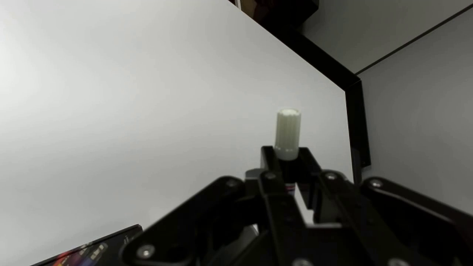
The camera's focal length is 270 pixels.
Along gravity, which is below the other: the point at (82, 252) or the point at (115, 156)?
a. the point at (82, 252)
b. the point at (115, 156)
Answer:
b. the point at (115, 156)
